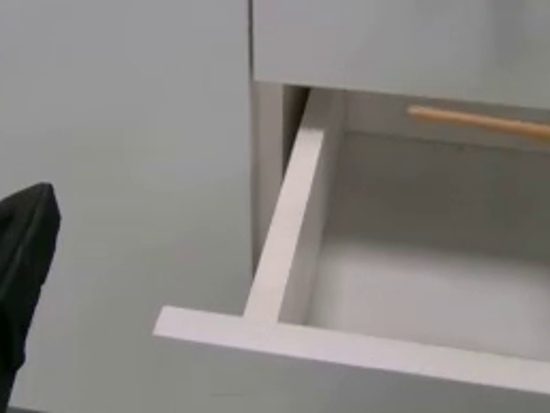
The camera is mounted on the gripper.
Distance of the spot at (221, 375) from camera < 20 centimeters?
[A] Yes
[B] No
B

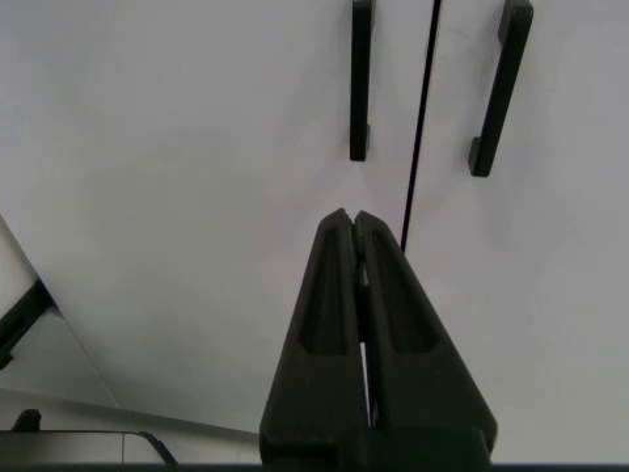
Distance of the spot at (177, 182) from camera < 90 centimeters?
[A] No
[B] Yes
B

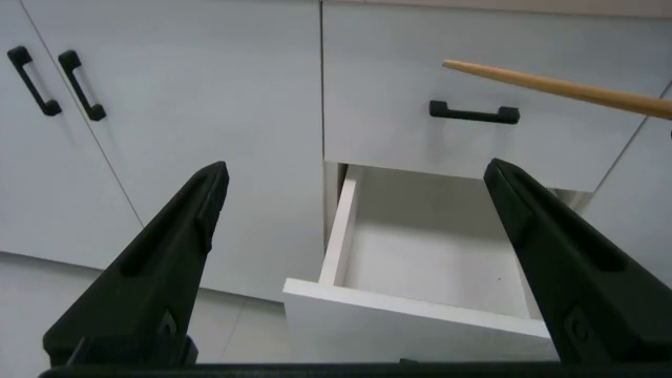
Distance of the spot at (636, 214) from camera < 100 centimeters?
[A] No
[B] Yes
B

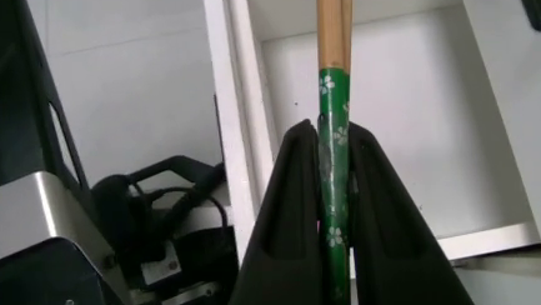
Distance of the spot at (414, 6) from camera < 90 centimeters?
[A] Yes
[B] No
A

